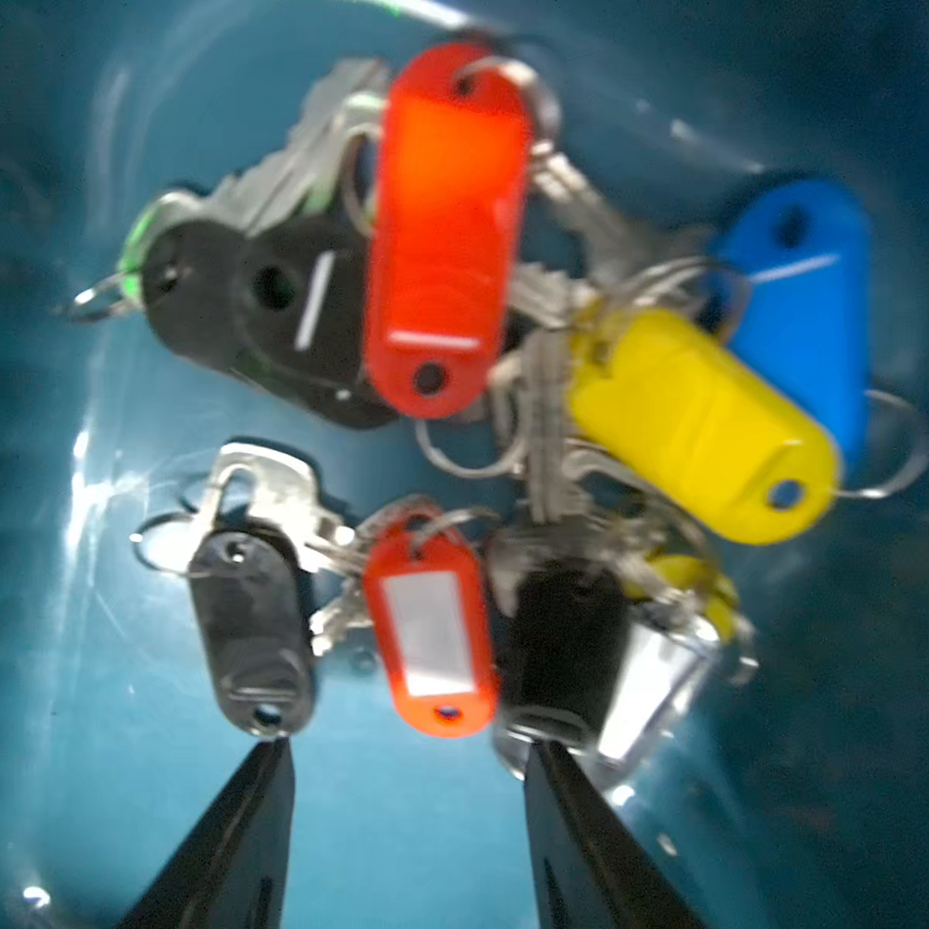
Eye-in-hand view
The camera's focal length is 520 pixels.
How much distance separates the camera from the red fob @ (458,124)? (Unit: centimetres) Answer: Around 6.5 centimetres.
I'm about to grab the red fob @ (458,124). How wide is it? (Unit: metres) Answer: 0.019 metres wide.
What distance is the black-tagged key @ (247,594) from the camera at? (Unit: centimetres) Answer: About 9.7 centimetres from the camera.
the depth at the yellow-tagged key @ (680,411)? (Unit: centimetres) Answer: Close to 8.0 centimetres.
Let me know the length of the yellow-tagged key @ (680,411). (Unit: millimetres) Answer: close to 46 millimetres
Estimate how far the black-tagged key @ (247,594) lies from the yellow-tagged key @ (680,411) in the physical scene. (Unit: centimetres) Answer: 8.1 centimetres
